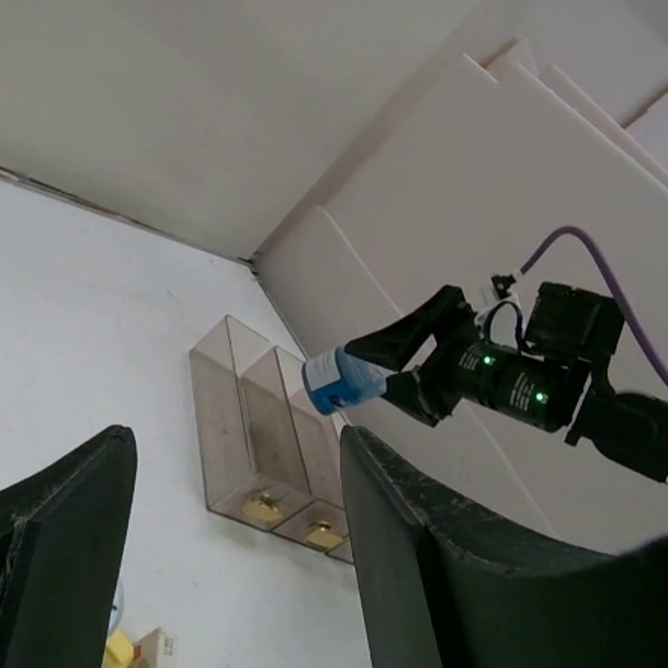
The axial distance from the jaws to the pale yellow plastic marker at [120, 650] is 1.3 cm.
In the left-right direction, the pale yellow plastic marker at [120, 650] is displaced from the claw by 7.9 cm to the left.
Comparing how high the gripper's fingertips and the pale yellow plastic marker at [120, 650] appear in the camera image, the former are higher.
